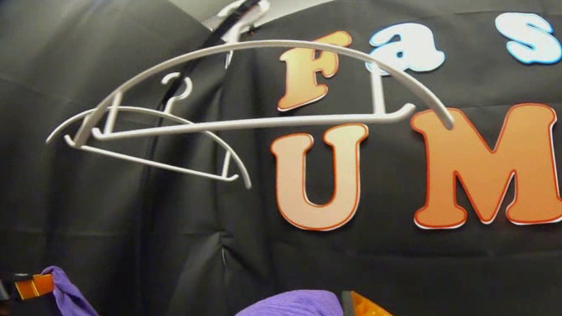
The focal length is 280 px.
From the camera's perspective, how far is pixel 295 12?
1105 mm

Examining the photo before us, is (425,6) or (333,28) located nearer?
(425,6)

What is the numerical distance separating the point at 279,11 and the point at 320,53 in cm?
129.3

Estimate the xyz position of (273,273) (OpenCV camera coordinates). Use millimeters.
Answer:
(-38, 412, 784)

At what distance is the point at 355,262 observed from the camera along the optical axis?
0.606 m

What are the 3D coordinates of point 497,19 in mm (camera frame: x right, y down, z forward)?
(631, -523, 528)

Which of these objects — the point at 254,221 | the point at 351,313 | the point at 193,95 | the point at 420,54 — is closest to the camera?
the point at 351,313

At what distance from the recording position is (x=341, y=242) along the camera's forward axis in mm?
646

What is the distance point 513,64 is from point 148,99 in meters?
1.113

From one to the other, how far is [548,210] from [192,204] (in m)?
1.049

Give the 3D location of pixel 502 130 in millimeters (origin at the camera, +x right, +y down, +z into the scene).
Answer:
(498, -86, 464)

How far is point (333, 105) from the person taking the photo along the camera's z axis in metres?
0.779

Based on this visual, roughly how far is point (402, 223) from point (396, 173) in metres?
0.140

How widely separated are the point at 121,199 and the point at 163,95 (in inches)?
16.81

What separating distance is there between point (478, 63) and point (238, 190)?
2.881 feet

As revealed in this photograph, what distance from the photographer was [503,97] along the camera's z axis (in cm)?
47.7

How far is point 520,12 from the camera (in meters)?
0.479

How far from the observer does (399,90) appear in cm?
66.0

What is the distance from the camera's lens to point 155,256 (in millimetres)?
744

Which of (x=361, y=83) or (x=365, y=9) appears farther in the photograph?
(x=365, y=9)

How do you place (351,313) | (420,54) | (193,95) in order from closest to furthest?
(351,313) → (420,54) → (193,95)

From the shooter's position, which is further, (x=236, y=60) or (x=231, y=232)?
(x=236, y=60)

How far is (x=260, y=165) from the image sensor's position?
35.53 inches
